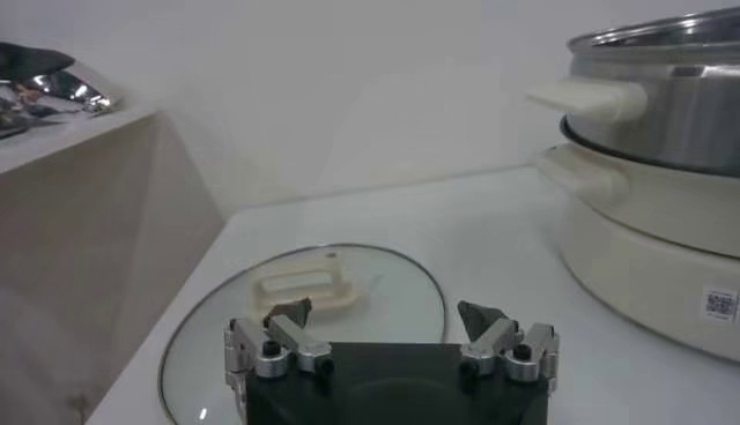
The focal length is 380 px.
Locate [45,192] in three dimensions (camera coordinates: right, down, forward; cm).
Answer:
(-59.9, -4.0, 69.1)

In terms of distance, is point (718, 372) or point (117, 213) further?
point (117, 213)

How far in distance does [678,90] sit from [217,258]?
54.3cm

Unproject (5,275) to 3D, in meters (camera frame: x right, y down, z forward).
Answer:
(-0.751, 0.125, 0.773)

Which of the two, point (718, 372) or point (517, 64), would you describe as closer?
point (718, 372)

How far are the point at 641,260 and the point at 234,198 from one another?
0.618m

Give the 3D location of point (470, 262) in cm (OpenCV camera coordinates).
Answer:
(11.5, 5.7, 44.7)

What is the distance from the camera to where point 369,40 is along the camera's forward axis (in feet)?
1.884

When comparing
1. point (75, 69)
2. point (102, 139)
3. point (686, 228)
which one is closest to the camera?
point (686, 228)

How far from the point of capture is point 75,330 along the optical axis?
0.843m

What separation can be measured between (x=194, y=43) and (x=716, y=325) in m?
0.694

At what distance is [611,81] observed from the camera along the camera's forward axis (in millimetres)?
270

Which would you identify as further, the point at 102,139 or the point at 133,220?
the point at 133,220

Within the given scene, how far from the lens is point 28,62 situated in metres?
0.532

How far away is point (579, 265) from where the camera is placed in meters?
0.370

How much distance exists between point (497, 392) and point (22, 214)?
913 millimetres

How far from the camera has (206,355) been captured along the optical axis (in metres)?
0.379

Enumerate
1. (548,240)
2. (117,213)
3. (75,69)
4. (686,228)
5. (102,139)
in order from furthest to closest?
(117,213)
(102,139)
(75,69)
(548,240)
(686,228)

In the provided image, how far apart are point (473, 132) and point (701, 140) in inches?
16.27

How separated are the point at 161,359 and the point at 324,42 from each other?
0.474m

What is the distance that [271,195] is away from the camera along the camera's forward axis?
694 millimetres

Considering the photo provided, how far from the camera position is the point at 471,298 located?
0.393 metres

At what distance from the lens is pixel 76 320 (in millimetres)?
829
